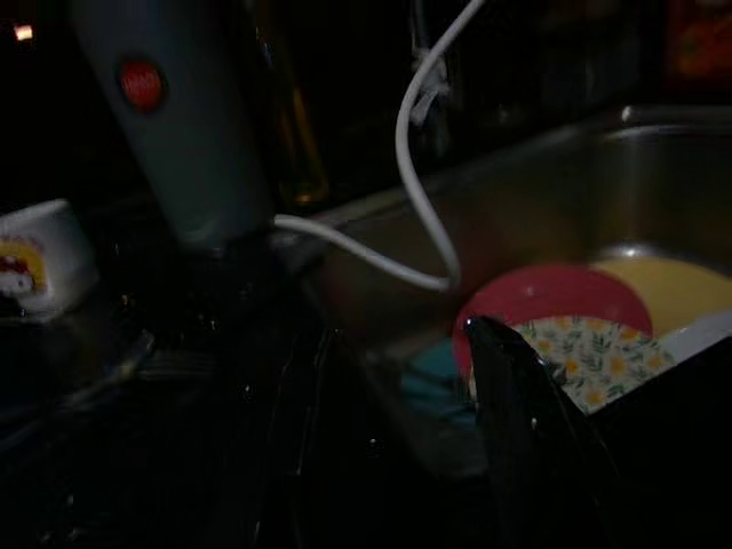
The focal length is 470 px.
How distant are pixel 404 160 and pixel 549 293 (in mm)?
298

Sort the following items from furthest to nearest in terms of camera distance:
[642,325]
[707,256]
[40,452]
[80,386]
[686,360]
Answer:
[707,256], [642,325], [80,386], [40,452], [686,360]

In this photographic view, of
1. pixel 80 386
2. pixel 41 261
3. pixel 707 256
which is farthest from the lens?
pixel 707 256

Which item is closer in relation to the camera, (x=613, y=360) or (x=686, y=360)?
(x=686, y=360)

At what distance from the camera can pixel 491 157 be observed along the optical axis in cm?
58.7

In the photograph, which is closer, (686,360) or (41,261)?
(686,360)

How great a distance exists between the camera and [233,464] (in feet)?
0.220

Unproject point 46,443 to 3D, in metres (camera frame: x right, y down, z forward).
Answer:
(-0.169, 0.092, 0.248)

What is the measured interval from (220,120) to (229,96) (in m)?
0.026

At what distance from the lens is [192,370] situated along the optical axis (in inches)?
10.82

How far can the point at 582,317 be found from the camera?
0.527 meters

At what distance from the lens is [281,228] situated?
1.682 ft

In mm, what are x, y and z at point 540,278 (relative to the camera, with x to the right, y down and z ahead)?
(228, 9, 598)

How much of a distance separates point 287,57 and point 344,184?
0.153 m

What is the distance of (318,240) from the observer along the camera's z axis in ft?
1.676

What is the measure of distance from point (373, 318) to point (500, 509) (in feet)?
1.559

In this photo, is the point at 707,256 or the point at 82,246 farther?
the point at 707,256

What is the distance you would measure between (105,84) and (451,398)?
444mm

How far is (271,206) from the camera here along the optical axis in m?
0.500

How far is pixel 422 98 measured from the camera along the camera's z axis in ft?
1.812

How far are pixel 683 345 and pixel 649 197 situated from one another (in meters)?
0.239

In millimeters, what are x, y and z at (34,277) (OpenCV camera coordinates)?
(-289, 5, 412)

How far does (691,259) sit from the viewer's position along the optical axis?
59.5 cm
